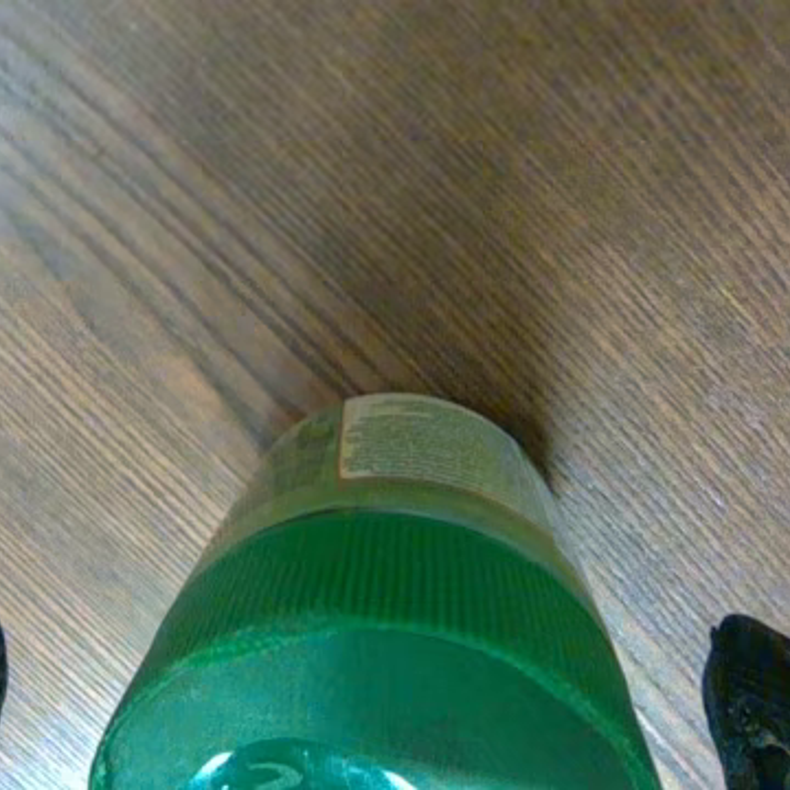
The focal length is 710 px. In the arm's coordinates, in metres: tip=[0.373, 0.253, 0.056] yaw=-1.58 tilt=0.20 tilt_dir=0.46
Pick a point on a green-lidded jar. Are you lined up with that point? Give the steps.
Green-lidded jar: at (382, 657)
Where the gripper would land: (334, 653)
Error right in the picture ≈ 0.007 m
Error up in the picture ≈ 0.013 m
Picture right, in the arm's axes = (cos(yaw), sin(yaw)) = (cos(-1.58), sin(-1.58)) = (-0.009, -1.000)
Picture up, in the arm's axes = (-sin(yaw), cos(yaw)) = (1.000, -0.009)
Move = error right · picture right + error up · picture up = 0.007 · (-0.009, -1.000) + 0.013 · (1.000, -0.009) = (0.013, -0.007) m
Target = tip + move = (0.373, 0.253) + (0.013, -0.007) = (0.386, 0.246) m
Length of the move = √(0.013² + (-0.007)²) = 0.015 m
Lined up (within 0.02 m)? 0.015 < 0.02, so yes
